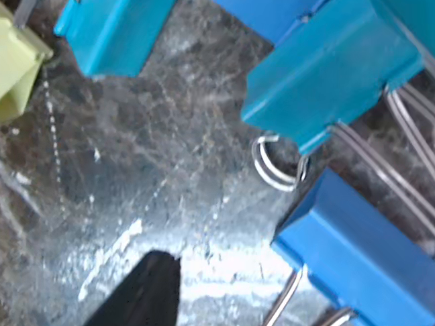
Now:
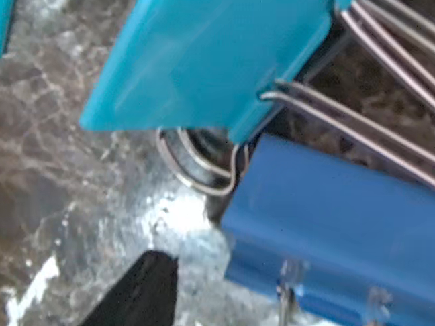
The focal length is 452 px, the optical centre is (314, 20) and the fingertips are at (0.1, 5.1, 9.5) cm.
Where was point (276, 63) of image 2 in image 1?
[339, 111]
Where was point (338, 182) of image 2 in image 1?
[358, 210]
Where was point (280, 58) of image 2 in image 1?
[342, 108]
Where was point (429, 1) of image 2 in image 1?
[423, 85]
